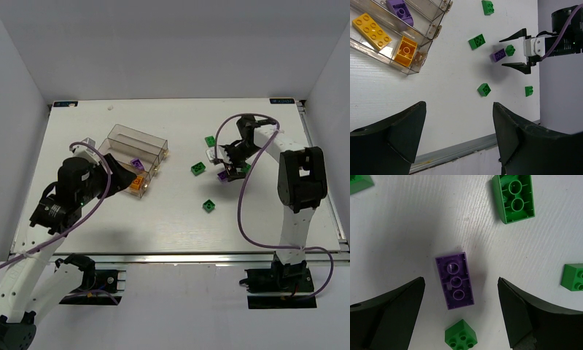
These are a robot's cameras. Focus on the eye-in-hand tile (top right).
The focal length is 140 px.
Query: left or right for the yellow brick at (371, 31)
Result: left
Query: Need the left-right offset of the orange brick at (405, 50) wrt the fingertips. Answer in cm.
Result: left 12.0
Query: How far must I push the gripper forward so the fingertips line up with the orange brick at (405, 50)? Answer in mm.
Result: 171
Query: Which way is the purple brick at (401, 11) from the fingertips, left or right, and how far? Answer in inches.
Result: left 5.3
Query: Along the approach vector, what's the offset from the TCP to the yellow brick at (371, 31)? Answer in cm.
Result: 17.6
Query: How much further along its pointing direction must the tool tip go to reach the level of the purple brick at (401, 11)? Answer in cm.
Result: 24.7
